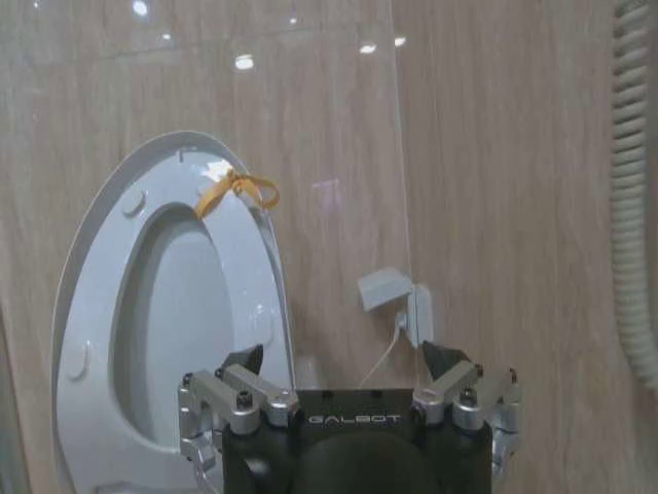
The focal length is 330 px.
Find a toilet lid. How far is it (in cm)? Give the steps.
Location: (168, 290)
Edges: (54, 315), (285, 309)
Size in pixels = √((285 − 54)² + (315 − 309)²) = 231 px
Physical size ≈ 38.3 cm
Distance from the camera = focal length × physical size / size in pixels = 330 × 38.3 / 231 = 54.7 cm
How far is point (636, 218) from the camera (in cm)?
24.5
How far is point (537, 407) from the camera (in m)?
0.385
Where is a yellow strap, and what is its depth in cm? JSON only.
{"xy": [233, 182], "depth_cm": 57.7}
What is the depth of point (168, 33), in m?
0.820
